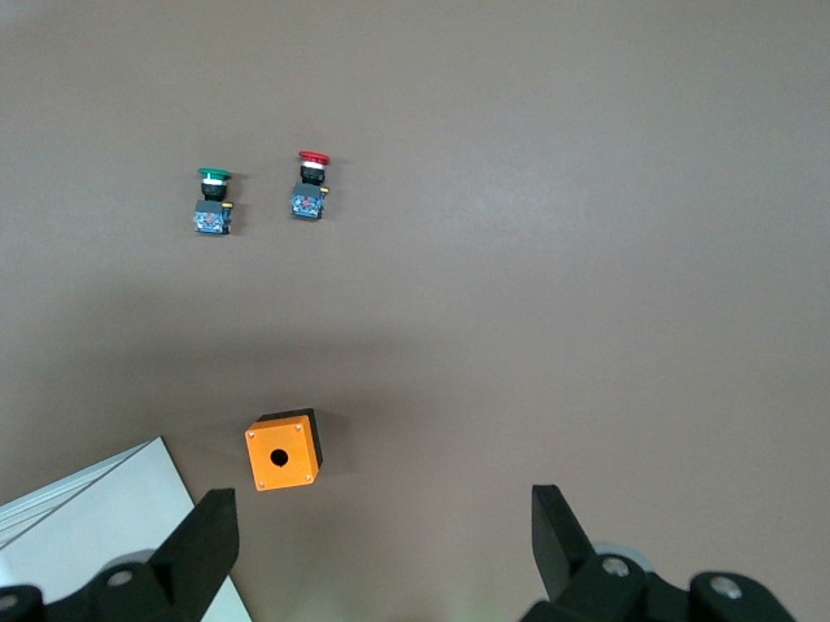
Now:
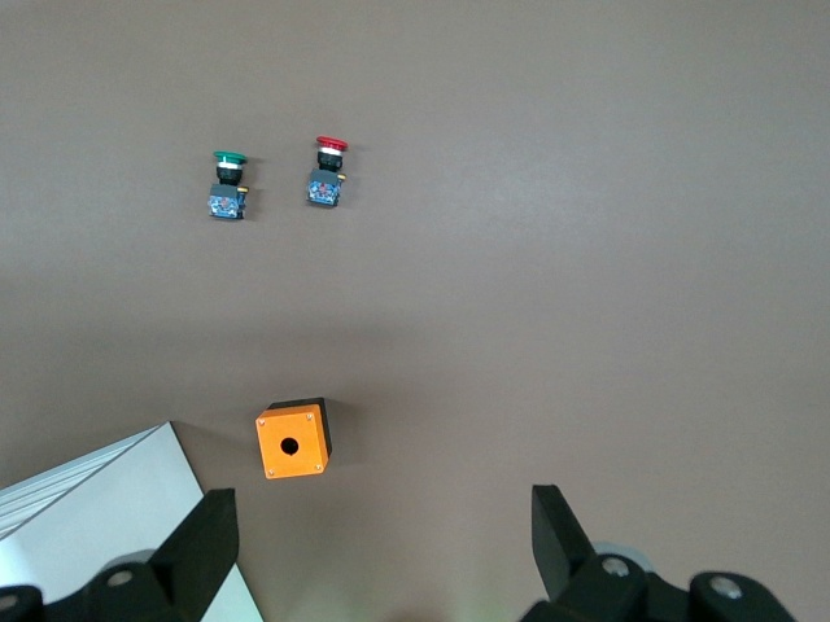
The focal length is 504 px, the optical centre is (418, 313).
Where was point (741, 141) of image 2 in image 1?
[716, 145]
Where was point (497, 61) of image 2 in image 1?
[474, 73]
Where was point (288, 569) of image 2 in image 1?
[282, 581]
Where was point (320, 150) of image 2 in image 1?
[303, 165]
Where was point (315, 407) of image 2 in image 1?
[304, 418]
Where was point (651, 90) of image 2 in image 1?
[626, 96]
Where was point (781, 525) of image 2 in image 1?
[771, 523]
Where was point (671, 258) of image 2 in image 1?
[652, 261]
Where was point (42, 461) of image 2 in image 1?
[34, 480]
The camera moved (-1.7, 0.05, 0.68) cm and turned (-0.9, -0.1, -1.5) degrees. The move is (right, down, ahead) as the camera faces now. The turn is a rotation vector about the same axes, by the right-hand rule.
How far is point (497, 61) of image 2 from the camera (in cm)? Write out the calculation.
Same point in image 1: (474, 73)
Lens distortion: small
Without the rotation = (474, 73) rotated by (0.9, 0.1, 1.5) degrees = (482, 65)
Shift in x = 482 - 497 = -15 px
Pixels from centre = 482 - 418 = 64 px
Depth = (focal length · move right - pixels from centre · move ahead) / shift = (504 · (-1.7) - 64 · 0.68) / (-15) = (-856.8 - 43.52) / (-15) = -900.32 / (-15) = 60.0 cm
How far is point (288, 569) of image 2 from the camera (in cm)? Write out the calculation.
Same point in image 1: (282, 581)
Lens distortion: small
Without the rotation = (282, 581) rotated by (0.9, 0.1, 1.5) degrees = (277, 567)
Shift in x = 277 - 288 = -11 px
Pixels from centre = 277 - 418 = -141 px
Depth = (focal length · move right - pixels from centre · move ahead) / shift = (504 · (-1.7) - (-141) · 0.68) / (-11) = (-856.8 - (-95.88)) / (-11) = -760.92 / (-11) = 69.2 cm
